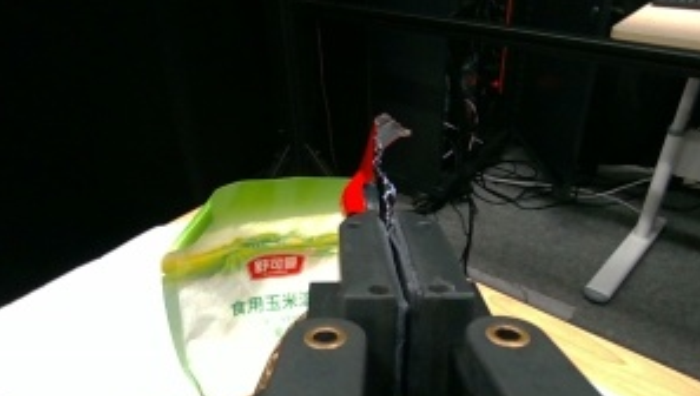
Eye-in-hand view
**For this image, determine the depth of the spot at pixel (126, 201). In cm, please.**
139.8 cm

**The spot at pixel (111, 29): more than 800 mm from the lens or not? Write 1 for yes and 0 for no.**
1

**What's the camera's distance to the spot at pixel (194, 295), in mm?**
330 mm

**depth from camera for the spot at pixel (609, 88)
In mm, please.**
1768 mm

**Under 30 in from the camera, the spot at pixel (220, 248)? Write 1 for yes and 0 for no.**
1

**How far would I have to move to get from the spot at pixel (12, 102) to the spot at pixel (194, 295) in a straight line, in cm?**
104.4 cm

